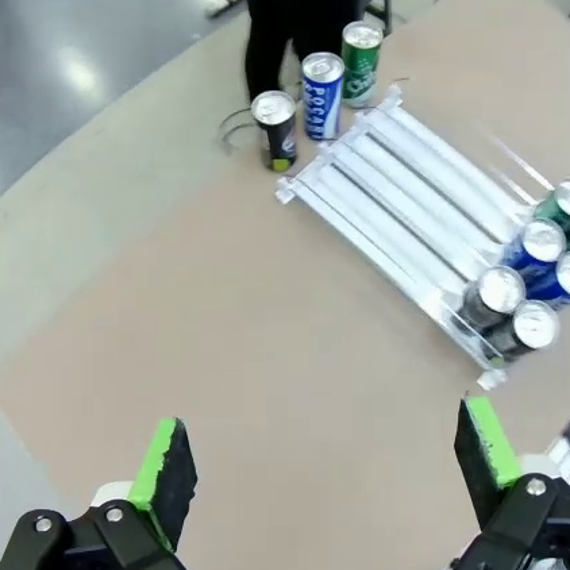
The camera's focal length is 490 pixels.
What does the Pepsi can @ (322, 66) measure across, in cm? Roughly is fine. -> 5 cm.
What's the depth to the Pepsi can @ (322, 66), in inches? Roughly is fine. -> 23 in.
